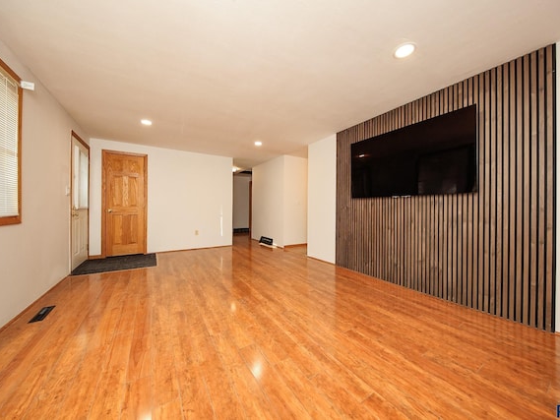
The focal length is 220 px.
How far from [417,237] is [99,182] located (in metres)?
6.06

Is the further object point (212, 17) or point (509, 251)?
point (509, 251)

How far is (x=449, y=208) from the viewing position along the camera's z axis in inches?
104

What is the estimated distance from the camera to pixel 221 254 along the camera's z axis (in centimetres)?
535

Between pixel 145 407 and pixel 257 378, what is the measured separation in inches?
24.7

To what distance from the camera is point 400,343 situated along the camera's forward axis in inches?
71.5

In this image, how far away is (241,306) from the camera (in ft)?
8.26

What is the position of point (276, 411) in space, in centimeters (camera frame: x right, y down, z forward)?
(-2, 109, 120)

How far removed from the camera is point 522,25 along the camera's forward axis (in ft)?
5.62

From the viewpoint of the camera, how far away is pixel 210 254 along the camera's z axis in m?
5.33

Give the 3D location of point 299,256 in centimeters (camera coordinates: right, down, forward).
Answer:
(47, 108, 514)

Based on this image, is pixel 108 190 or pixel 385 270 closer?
pixel 385 270

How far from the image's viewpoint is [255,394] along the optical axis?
4.32ft

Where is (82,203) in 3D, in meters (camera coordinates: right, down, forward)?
(-3.69, -0.13, 4.25)

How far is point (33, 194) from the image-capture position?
252cm

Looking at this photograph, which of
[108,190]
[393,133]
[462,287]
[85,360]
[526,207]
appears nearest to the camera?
[85,360]

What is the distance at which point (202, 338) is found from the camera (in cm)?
189

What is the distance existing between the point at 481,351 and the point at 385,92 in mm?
2832

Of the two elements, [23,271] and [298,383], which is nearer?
[298,383]

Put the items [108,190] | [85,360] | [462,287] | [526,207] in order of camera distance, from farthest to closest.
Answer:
[108,190]
[462,287]
[526,207]
[85,360]

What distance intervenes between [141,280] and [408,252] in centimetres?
395

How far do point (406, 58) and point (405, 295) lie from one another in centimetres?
271

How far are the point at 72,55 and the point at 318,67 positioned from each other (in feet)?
7.80
